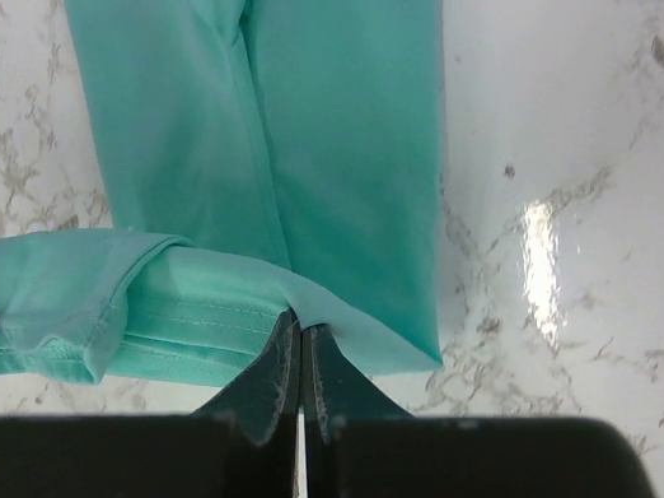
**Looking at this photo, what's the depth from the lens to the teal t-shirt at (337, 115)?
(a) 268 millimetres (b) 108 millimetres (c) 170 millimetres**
a

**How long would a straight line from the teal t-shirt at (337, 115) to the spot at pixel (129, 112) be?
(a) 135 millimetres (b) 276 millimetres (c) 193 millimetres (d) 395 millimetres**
a

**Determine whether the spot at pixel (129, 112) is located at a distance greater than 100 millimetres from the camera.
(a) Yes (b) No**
a

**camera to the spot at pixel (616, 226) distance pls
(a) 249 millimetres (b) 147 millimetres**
a

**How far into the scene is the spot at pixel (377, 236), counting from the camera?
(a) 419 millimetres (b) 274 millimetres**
b

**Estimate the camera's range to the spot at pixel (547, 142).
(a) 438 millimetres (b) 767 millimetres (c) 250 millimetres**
c

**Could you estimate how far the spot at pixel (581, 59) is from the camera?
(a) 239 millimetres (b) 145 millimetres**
a

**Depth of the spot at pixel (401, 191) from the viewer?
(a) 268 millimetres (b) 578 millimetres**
a

